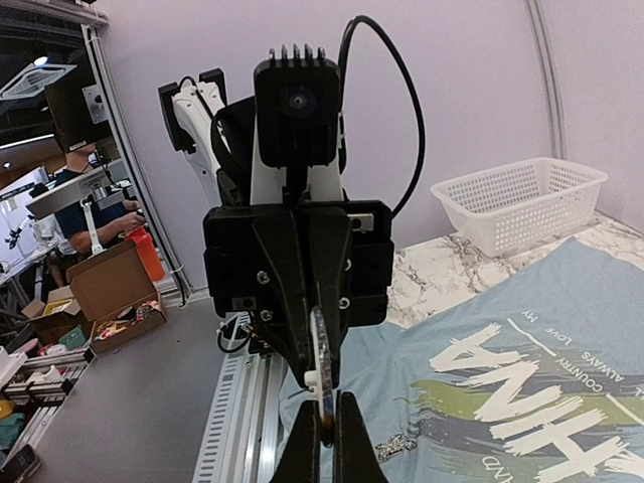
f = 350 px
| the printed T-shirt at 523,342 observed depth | 15.3 inches |
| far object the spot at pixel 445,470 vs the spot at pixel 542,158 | The spot at pixel 542,158 |
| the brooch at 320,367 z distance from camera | 4.0 inches |
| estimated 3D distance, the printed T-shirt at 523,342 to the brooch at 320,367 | 16.2 inches |
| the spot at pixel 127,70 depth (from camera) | 25.5 inches |
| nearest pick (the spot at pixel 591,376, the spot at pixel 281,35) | The spot at pixel 591,376 |
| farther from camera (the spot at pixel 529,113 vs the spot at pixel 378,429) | The spot at pixel 529,113 |
